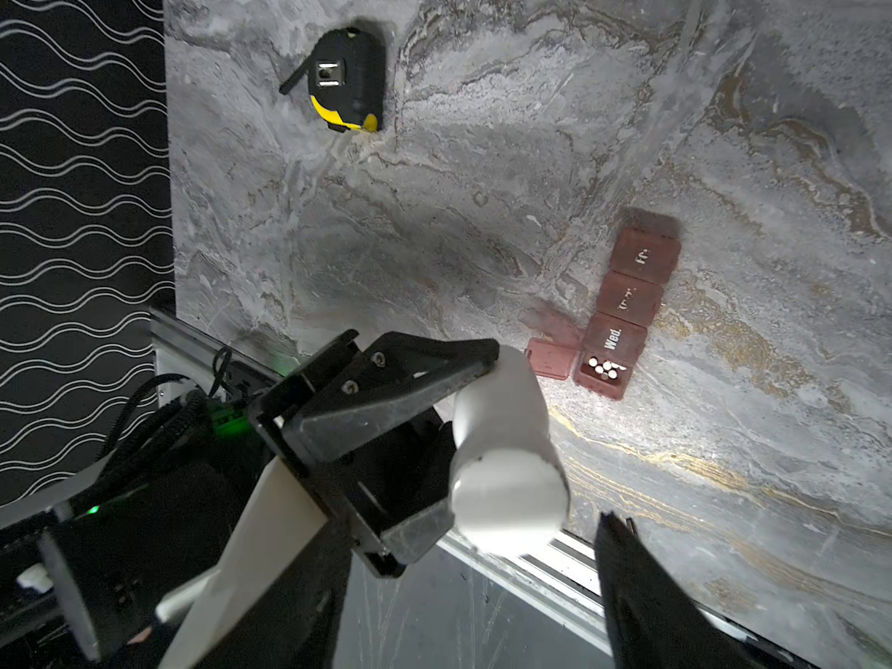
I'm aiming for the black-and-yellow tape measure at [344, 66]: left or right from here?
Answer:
left
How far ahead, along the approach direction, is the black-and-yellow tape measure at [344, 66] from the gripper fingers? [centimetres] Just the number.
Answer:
32
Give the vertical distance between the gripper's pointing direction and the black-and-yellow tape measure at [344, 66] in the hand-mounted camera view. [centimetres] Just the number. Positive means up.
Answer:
+13
